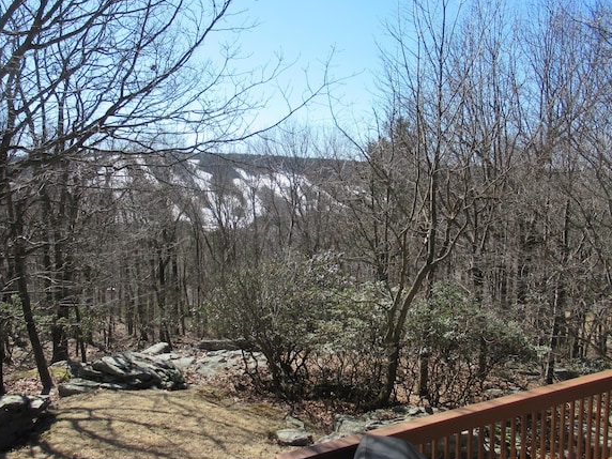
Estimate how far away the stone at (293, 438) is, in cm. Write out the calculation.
Opposite edges: (274, 436), (312, 436)
True span ~ 39.2 cm
Apparent span = 312 - 274 = 38 px
Focal length ~ 470 px
Depth = focal length * true span / apparent span = 470 * 39.2 / 38 = 484.8 cm
